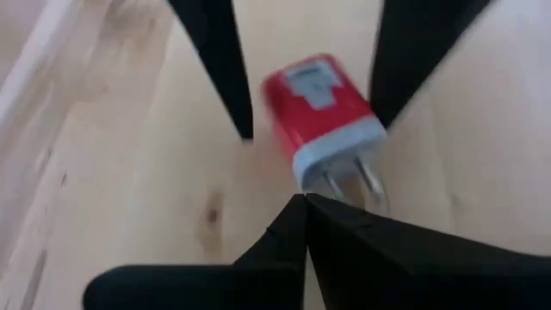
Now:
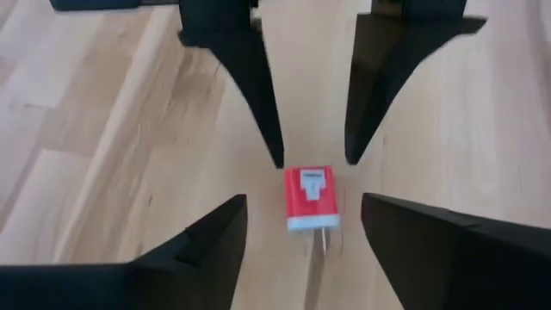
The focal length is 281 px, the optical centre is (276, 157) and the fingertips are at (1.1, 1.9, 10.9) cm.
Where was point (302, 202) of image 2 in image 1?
[307, 116]
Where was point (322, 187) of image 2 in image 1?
[332, 84]
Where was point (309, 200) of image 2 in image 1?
[318, 108]
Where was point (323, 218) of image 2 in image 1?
[355, 126]
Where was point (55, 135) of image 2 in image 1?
out of view
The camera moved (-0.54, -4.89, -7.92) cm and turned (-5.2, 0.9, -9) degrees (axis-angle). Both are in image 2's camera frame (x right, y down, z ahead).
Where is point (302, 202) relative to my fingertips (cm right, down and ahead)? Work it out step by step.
Match in image 1: (307, 116)
Lens distortion: small
With the camera's turn undone = (307, 116) rotated by (5.2, -0.9, 9) degrees = (311, 95)
Shift in y = 95 - 202 = -107 px
Pixels from centre = 95 - 157 = -62 px
Depth = (focal length × move down - pixels from centre × move ahead) / shift = (281 × (-4.89) - (-62) × (-7.92)) / (-107) = (-1374.09 - 491.04) / (-107) = -1865.13 / (-107) = 17.4 cm
Right of the camera = (x - centre x) × depth / focal length = (302 - 276) × 17.4 / 281 = 1.6 cm
Down from the camera = (y - centre y) × depth / focal length = (202 - 157) × 17.4 / 281 = 2.8 cm
From the fingertips = (right, down, depth) - fingertips = (1.6, 2.8, 17.4) - (1.1, 1.9, 10.9) = (0.5, 0.9, 6.5) cm
Would closing now pinch that exact spot? no
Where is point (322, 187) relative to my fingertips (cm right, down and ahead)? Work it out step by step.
Match in image 1: (332, 84)
Lens distortion: small
With the camera's turn undone = (332, 84) rotated by (5.2, -0.9, 9) degrees = (342, 66)
Shift in y = 66 - 187 = -121 px
Pixels from centre = 66 - 157 = -91 px
Depth = (focal length × move down - pixels from centre × move ahead) / shift = (281 × (-4.89) - (-91) × (-7.92)) / (-121) = (-1374.09 - 720.72) / (-121) = -2094.81 / (-121) = 17.3 cm
Right of the camera = (x - centre x) × depth / focal length = (322 - 276) × 17.3 / 281 = 2.8 cm
Down from the camera = (y - centre y) × depth / focal length = (187 - 157) × 17.3 / 281 = 1.8 cm
From the fingertips = (right, down, depth) - fingertips = (2.8, 1.8, 17.3) - (1.1, 1.9, 10.9) = (1.7, -0.1, 6.4) cm
Would closing now pinch that exact spot? no
